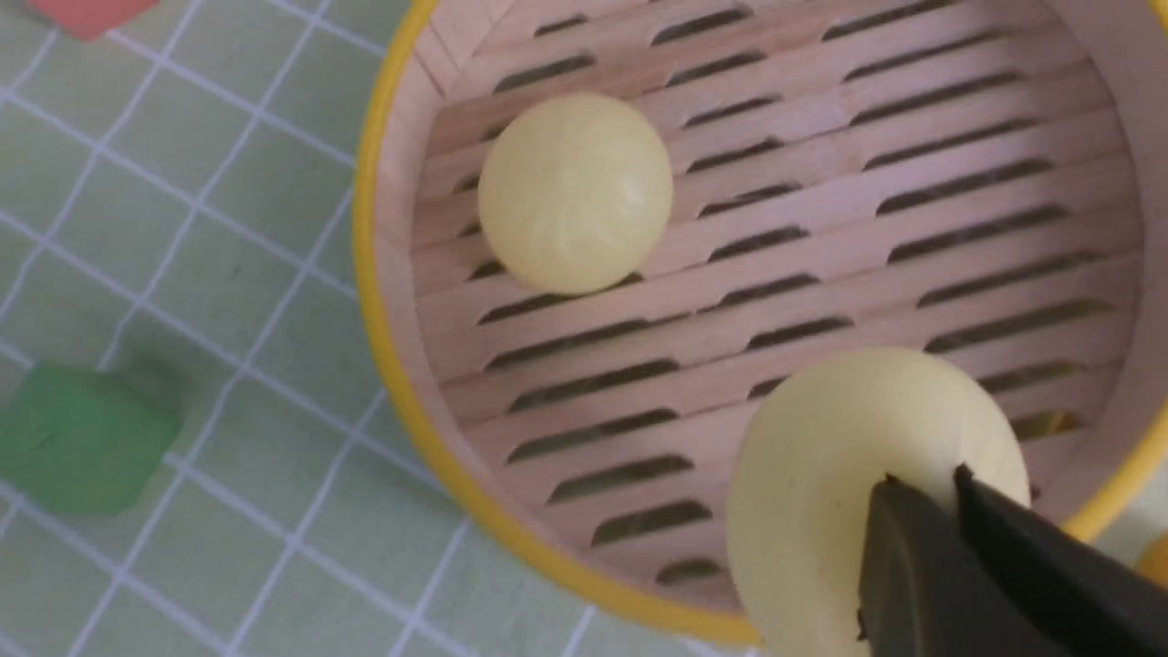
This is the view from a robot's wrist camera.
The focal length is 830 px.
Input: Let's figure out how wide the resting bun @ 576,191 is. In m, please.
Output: 0.057 meters
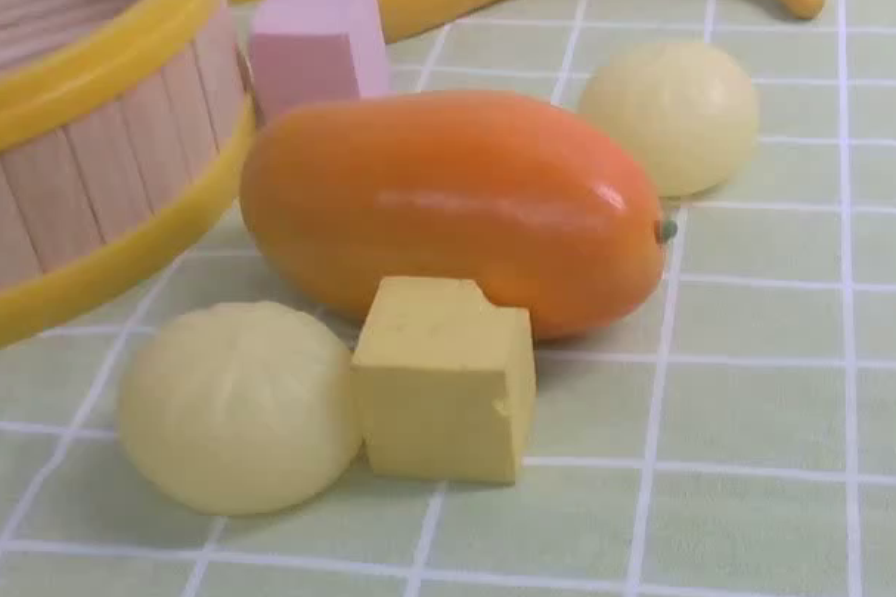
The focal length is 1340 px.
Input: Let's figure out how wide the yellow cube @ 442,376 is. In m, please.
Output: 0.043 meters
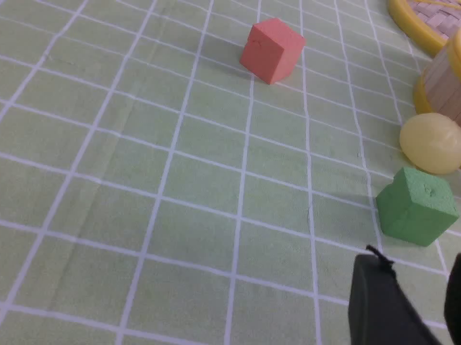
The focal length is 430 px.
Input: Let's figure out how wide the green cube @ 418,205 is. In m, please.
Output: 0.051 meters
